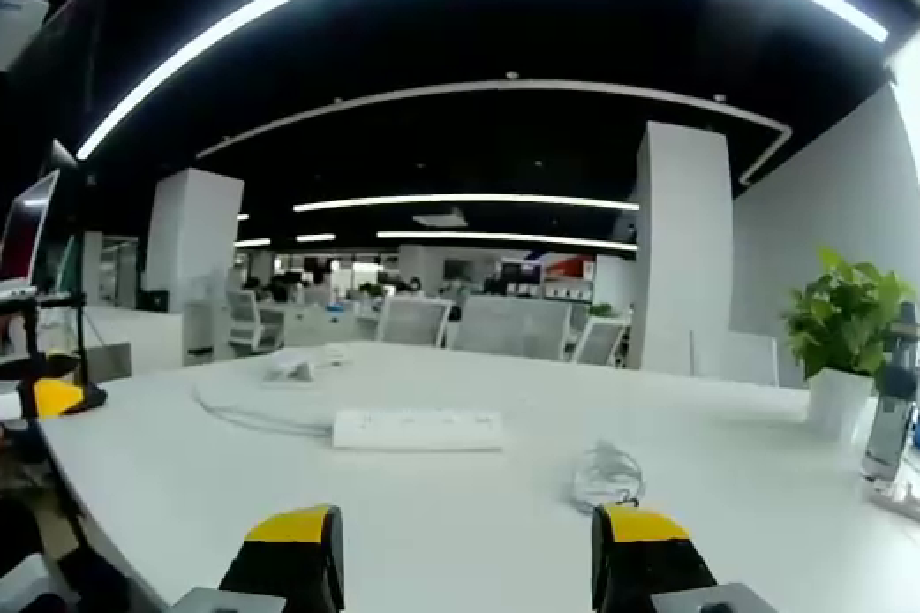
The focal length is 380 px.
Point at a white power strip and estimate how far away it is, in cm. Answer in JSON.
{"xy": [357, 430], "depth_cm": 39.8}
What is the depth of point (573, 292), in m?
4.483
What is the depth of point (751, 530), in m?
0.249
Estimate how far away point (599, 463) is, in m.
0.371
